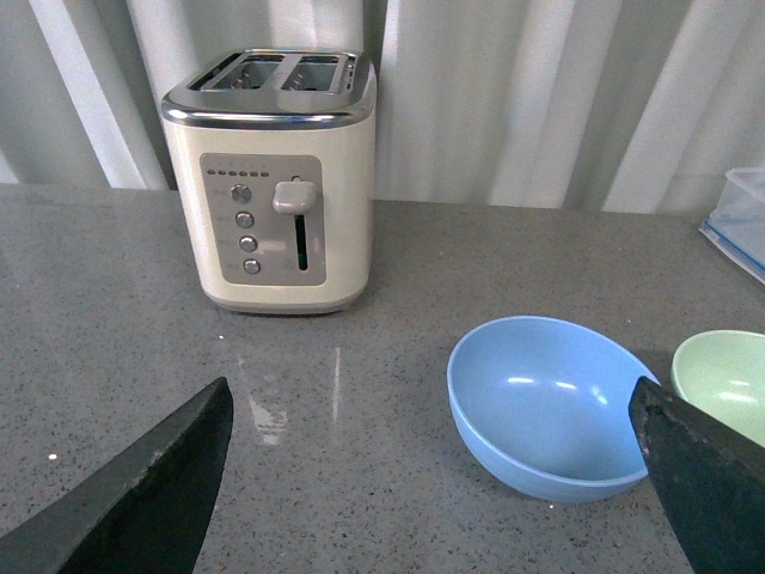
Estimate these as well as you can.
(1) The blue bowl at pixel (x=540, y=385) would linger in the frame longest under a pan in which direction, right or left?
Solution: right
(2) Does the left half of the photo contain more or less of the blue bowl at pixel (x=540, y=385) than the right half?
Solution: less
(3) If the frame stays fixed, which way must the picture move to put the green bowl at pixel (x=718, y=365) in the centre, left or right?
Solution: left
